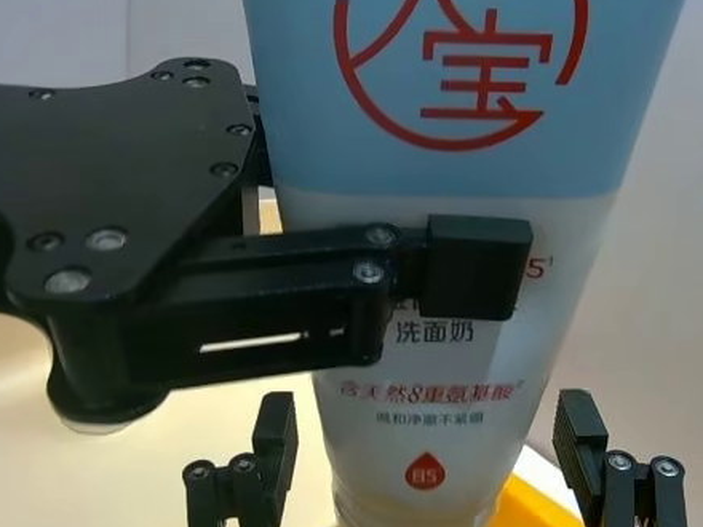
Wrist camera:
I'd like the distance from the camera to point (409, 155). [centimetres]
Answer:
11.5 centimetres
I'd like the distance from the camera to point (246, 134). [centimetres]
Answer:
12.5 centimetres
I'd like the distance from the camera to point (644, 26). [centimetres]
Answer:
10.0 centimetres
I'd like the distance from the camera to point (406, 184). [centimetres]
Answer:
11.8 centimetres
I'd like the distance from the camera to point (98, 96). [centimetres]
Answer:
13.4 centimetres
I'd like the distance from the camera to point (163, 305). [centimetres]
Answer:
9.2 centimetres
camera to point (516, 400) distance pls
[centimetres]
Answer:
14.9 centimetres
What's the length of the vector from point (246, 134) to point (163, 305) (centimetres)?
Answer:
4.6 centimetres
